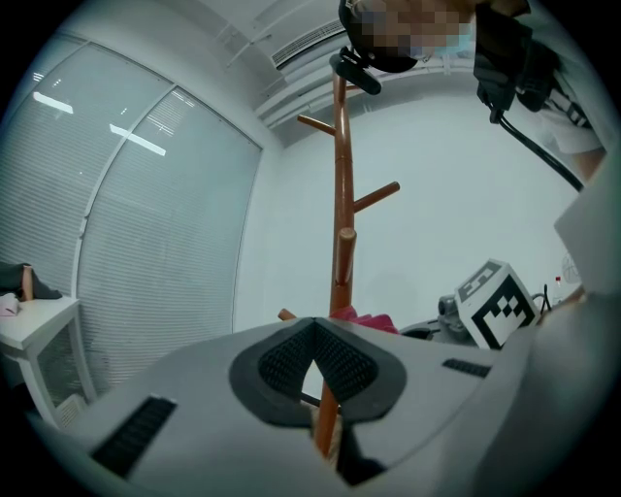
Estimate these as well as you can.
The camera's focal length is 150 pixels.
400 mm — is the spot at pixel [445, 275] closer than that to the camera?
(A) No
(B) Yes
A
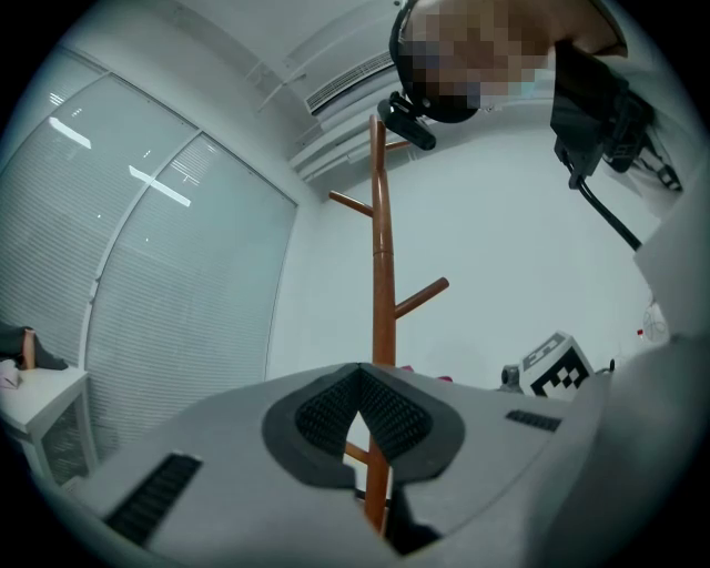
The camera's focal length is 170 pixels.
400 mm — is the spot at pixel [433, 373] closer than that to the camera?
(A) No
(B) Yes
A
